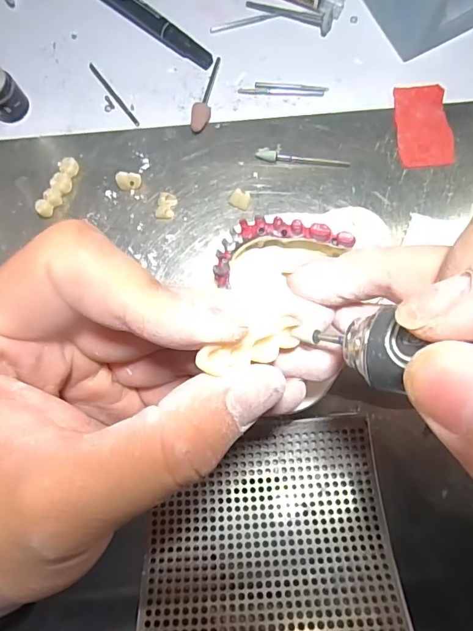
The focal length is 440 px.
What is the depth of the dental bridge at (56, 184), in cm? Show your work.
Endpoints: (75, 159), (41, 217)
True span ≈ 3.4 cm
Span in pixels = √((75 - 41)² + (217 - 159)²) = 67 px
Depth = focal length × true span / span in pixels = 440 × 3.4 / 67 = 22.3 cm
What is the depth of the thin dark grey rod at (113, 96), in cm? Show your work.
Endpoints: (89, 64), (138, 126)
True span ≈ 4.2 cm
Span in pixels = √((138 - 89)² + (126 - 64)²) = 79 px
Depth = focal length × true span / span in pixels = 440 × 4.2 / 79 = 23.4 cm
